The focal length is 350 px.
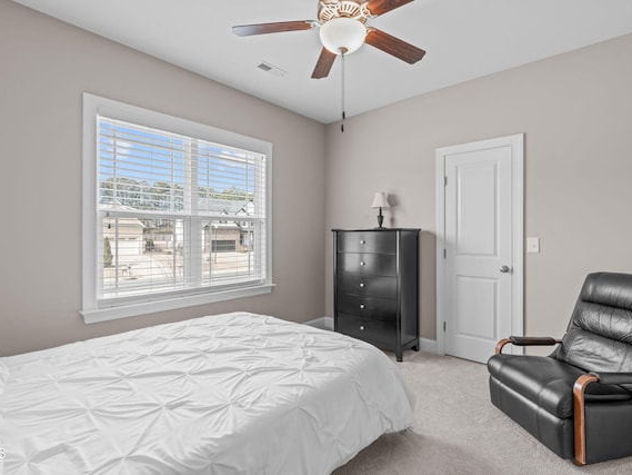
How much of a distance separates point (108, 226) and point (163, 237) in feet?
1.52

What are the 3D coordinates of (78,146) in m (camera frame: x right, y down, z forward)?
(-1.75, -0.67, 2.62)

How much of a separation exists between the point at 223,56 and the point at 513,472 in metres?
3.55

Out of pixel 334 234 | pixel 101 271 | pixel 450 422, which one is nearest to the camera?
pixel 450 422

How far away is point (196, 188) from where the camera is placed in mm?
3393

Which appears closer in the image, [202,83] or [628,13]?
[628,13]

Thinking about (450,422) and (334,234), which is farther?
(334,234)

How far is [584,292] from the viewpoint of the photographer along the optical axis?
246cm

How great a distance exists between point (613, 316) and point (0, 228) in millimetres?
4016

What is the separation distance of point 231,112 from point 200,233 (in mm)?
1289

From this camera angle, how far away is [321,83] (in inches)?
138

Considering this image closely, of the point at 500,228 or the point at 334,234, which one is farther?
the point at 334,234

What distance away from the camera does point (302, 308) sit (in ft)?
14.6

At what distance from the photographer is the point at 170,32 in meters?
2.67

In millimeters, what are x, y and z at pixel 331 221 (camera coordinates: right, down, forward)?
(214, -208, 4684)

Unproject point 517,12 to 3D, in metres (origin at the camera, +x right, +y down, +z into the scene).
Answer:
(1.38, -1.53, 2.35)

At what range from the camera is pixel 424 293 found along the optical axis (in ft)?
12.5

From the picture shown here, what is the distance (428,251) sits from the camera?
3.78 meters

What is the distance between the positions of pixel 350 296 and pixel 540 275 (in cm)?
185

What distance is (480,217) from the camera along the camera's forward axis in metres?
3.38

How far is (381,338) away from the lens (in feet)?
12.0

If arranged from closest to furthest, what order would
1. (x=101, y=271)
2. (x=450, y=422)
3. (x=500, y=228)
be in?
(x=450, y=422) < (x=101, y=271) < (x=500, y=228)

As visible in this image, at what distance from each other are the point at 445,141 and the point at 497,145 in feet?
1.70
